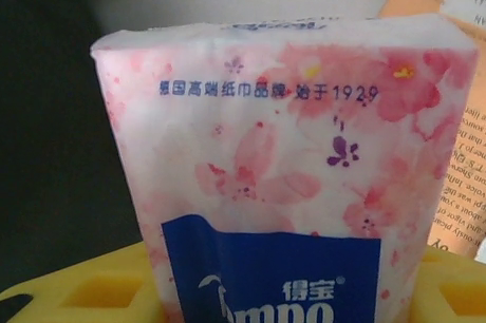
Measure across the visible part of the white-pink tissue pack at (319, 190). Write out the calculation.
Real size: about 4.2 cm
Edges: (132, 198), (442, 185)
Size in the image = sqrt((442 - 132)^2 + (198 - 185)^2) = 310 px
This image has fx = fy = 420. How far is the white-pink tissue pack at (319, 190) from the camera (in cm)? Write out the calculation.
Depth = focal length * real size / size in the image = 420 * 4.2 / 310 = 5.7 cm
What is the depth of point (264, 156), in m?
0.051
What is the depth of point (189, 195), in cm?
5.4
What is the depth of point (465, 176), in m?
0.180
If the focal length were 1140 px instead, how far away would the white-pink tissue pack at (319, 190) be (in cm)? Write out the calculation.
Depth = focal length * real size / size in the image = 1140 * 4.2 / 310 = 15.4 cm
